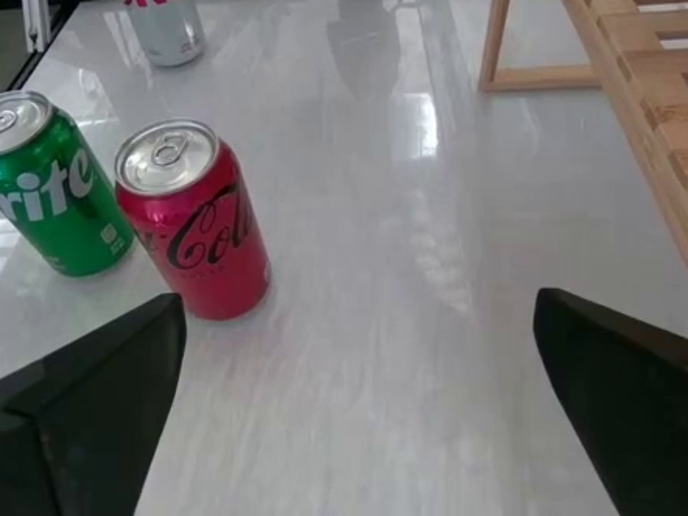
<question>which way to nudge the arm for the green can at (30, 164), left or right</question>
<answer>left</answer>
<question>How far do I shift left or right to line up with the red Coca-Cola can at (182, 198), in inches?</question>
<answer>2.9 inches left</answer>
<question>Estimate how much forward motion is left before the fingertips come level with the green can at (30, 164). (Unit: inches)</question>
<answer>around 7.1 inches</answer>
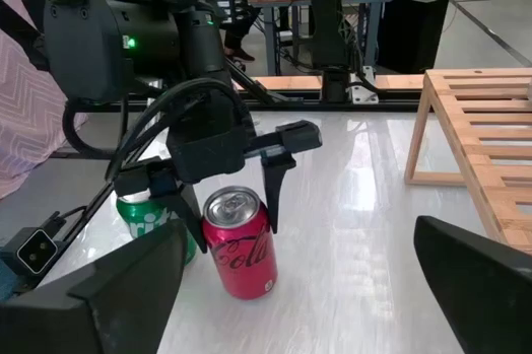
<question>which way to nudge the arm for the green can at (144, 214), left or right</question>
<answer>left</answer>
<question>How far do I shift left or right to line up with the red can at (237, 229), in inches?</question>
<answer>1.6 inches left</answer>
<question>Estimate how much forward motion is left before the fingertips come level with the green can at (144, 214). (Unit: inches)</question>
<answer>around 8.1 inches</answer>
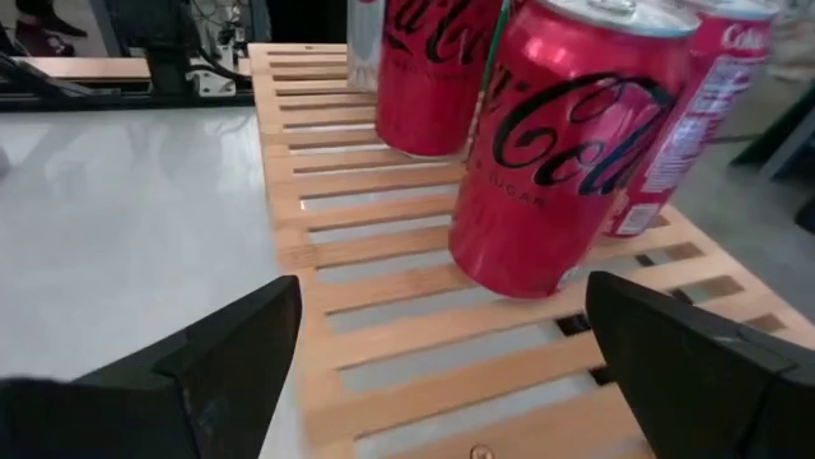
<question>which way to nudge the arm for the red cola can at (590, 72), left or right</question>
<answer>right</answer>
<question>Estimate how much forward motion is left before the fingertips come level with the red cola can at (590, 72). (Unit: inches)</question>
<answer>around 1.7 inches</answer>
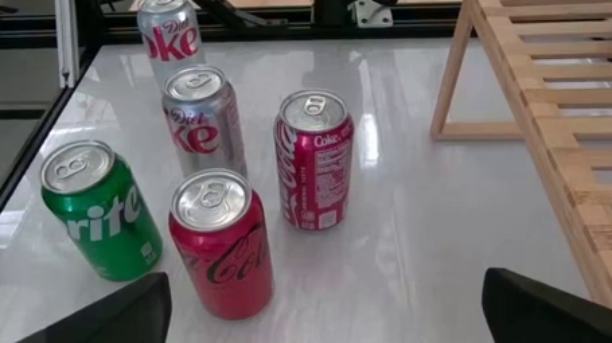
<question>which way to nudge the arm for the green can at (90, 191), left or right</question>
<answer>left</answer>
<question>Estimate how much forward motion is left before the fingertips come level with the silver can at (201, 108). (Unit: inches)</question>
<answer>around 11.0 inches</answer>
